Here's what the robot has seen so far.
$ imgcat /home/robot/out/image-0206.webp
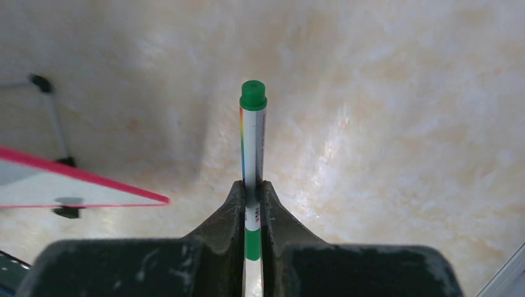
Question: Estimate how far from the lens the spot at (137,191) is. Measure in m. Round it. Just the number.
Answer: 0.22

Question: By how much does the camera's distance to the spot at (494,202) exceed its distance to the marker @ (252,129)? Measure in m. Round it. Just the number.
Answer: 0.16

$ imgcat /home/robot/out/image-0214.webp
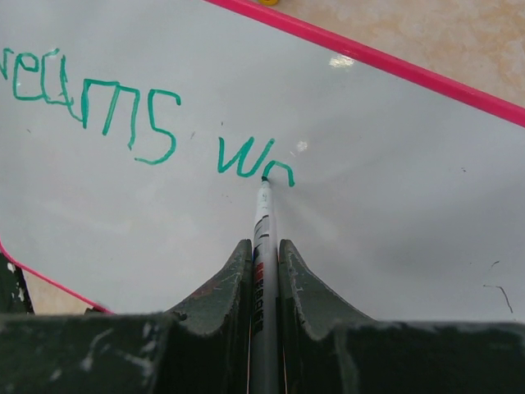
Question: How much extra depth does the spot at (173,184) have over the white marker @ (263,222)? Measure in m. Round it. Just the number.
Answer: 0.07

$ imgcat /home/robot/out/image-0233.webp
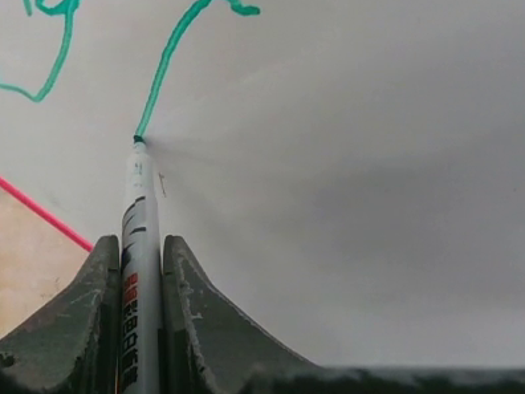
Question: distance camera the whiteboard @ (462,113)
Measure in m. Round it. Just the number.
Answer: 0.14

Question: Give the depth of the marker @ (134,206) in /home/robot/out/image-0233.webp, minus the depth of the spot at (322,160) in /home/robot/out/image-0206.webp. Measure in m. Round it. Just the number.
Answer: -0.13

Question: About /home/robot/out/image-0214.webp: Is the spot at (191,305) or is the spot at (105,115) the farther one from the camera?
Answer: spot at (105,115)

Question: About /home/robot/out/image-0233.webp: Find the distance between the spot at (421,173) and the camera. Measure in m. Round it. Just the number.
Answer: 0.15

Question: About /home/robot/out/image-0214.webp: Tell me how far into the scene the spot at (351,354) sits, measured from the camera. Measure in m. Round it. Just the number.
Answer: 0.03

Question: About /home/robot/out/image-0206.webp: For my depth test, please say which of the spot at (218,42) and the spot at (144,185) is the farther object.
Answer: spot at (144,185)

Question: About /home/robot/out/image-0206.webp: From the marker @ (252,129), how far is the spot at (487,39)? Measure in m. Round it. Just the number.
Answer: 0.25

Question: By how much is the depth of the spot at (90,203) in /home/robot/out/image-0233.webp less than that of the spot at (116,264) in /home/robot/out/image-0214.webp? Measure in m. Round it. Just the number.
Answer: 0.07

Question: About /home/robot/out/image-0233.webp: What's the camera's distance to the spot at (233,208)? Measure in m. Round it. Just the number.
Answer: 0.19

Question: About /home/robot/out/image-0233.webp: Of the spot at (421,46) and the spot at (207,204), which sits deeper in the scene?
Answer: spot at (207,204)

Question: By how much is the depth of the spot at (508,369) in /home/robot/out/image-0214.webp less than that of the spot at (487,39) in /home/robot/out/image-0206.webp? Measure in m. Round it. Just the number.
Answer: 0.20

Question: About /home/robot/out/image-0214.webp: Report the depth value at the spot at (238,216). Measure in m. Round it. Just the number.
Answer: 0.21

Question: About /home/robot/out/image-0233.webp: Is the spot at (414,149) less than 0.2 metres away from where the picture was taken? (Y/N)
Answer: Y

